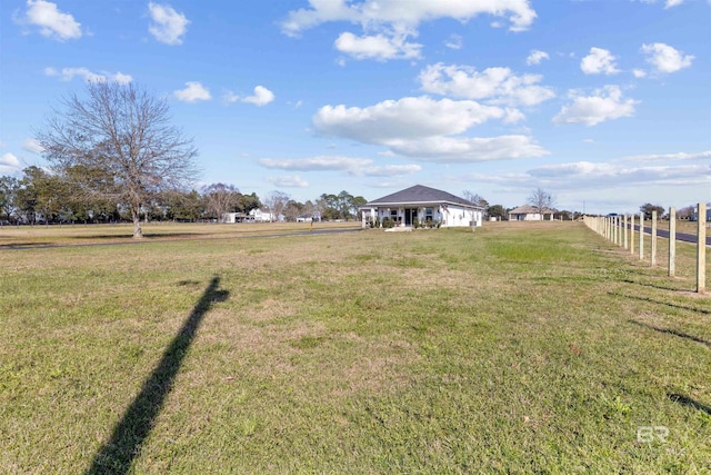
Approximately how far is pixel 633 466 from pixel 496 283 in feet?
18.9

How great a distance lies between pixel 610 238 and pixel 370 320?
20.2m

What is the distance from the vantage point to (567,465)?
2.18m

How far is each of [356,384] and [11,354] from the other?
357cm

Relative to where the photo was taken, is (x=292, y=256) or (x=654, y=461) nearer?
(x=654, y=461)

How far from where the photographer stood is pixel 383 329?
15.6 feet

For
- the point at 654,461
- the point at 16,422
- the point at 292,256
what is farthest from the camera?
the point at 292,256

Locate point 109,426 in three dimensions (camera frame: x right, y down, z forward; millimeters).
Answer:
(-1677, 1287, 2633)

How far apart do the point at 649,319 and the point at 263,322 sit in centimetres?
502

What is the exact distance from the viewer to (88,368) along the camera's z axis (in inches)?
142

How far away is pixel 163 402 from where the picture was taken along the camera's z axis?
2.97 m

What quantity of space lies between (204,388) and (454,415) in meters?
2.00

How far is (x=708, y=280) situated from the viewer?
736 centimetres

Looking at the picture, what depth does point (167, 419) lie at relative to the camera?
8.91 feet

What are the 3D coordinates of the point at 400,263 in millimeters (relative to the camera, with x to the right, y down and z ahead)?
(1316, 748, 11305)

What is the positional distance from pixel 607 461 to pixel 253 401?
2.34 m

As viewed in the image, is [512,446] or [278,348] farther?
[278,348]

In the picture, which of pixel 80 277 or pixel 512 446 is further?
pixel 80 277

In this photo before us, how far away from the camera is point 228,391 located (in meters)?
3.13

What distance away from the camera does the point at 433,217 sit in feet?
136

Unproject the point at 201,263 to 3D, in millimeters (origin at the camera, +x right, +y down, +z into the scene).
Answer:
(-4589, 762, 11523)

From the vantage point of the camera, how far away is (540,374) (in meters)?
3.34

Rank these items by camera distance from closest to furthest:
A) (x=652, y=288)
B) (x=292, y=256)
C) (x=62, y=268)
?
(x=652, y=288) → (x=62, y=268) → (x=292, y=256)
